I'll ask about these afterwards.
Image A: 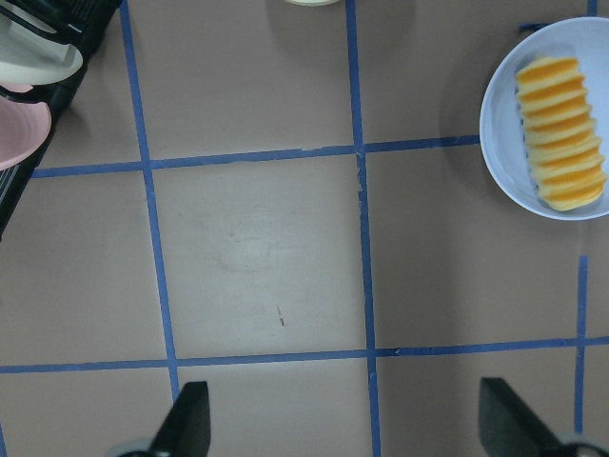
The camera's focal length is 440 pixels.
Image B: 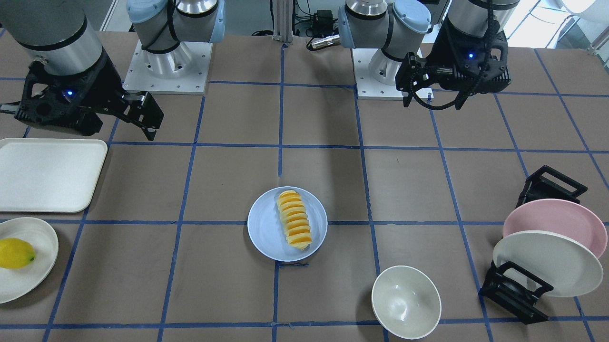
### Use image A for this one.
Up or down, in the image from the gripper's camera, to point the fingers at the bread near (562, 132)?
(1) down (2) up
(2) up

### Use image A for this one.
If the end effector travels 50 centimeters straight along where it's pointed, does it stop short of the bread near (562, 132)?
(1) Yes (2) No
(2) No

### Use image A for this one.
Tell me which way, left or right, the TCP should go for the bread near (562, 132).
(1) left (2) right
(2) right

